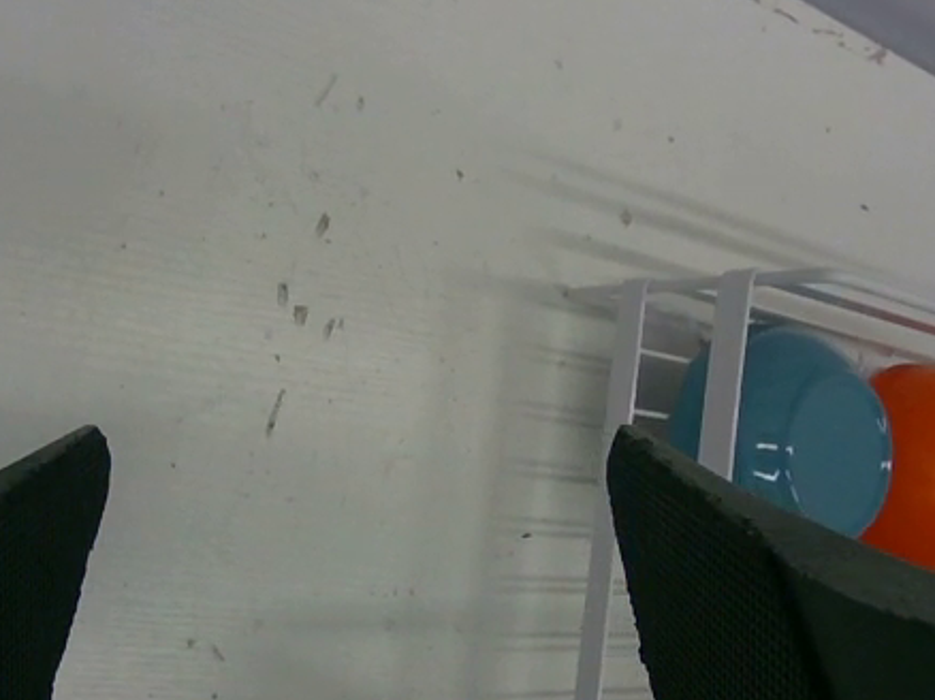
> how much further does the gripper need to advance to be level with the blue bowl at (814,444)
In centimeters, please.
11.6 cm
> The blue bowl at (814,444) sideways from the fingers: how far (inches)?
right: 7.2 in
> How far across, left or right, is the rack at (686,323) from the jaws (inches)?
right: 6.4 in
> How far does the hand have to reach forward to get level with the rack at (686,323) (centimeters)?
21.4 cm
